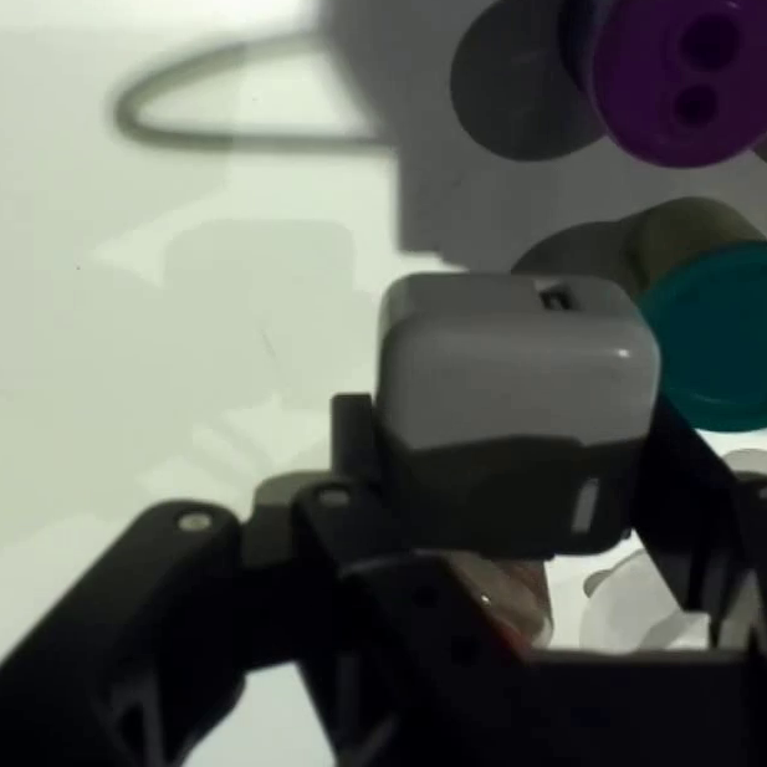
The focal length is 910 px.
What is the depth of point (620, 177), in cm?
26.1
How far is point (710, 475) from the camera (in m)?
0.13
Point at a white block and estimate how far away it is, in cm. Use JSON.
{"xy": [520, 371], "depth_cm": 14.8}
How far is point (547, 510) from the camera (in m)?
0.16
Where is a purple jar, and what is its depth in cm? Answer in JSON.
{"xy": [699, 60], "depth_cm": 18.5}
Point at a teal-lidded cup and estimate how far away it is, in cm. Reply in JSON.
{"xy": [748, 338], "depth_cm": 22.5}
